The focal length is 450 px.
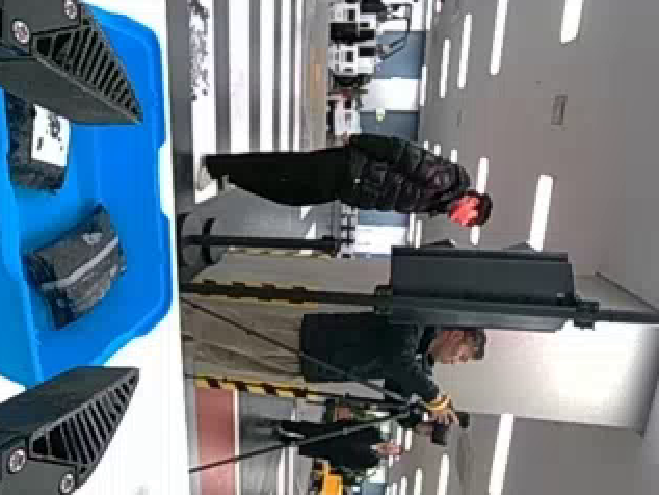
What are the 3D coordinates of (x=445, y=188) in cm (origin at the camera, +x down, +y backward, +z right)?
(-36.6, -282.0, 71.2)

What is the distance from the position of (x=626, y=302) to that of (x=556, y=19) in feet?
10.440

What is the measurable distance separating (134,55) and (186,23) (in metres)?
2.369

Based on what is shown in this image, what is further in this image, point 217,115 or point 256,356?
point 217,115

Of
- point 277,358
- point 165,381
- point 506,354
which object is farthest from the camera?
point 506,354

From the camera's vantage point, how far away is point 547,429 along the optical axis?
3.948m

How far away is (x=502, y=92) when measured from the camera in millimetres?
6125

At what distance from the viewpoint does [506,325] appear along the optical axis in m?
1.935

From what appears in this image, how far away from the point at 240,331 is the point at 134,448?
1729mm

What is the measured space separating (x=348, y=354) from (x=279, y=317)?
1.387ft

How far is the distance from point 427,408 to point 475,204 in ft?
4.464

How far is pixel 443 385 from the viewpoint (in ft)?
9.187

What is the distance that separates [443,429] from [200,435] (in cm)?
188.3

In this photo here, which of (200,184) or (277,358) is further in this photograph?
(200,184)

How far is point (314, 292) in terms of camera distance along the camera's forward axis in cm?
188.4

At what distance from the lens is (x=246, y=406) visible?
436.7 centimetres

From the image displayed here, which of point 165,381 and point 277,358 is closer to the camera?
point 165,381

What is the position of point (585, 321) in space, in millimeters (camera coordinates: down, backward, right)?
(284, -1779, 978)

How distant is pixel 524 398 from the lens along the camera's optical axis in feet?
9.001

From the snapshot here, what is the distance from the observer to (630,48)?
10.590 ft

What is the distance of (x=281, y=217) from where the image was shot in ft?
16.565

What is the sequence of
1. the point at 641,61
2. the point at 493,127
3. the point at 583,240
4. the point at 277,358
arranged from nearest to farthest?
1. the point at 277,358
2. the point at 641,61
3. the point at 583,240
4. the point at 493,127

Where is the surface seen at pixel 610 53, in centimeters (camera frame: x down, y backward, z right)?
(-146.9, -349.1, 210.9)
